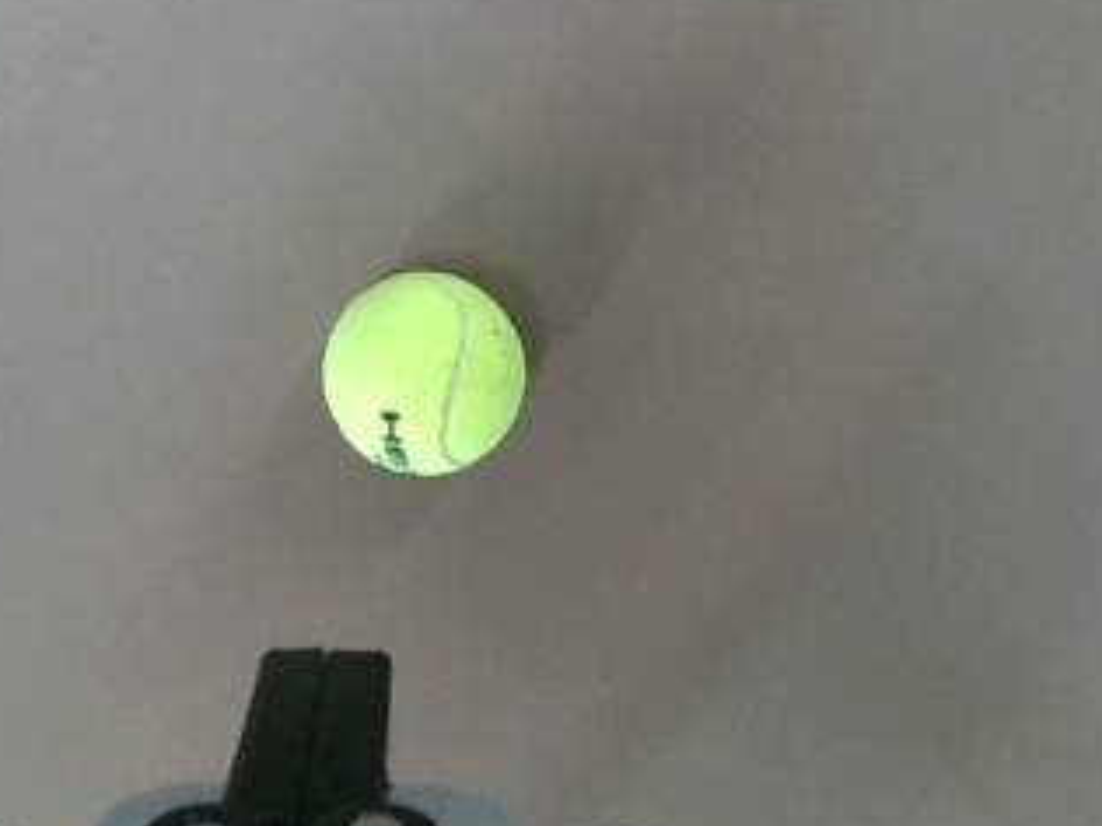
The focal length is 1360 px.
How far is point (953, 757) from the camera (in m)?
0.53
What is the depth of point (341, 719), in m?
0.14
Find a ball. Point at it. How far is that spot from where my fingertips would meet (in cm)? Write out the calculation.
Where the fingertips would meet: pixel (321, 727), depth ≈ 16.4 cm
Ball: pixel (428, 376), depth ≈ 42.5 cm
Ahead = object depth - fingertip depth = 42.5 - 16.4 = 26.1 cm
Right of the fingertips ≈ 1.7 cm
Down from the fingertips ≈ -1.2 cm
Straight-line distance = √(ahead² + right² + down²) = √(26.1² + 1.7² + (-1.2)²) = 26.2 cm
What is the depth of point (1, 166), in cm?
46.1
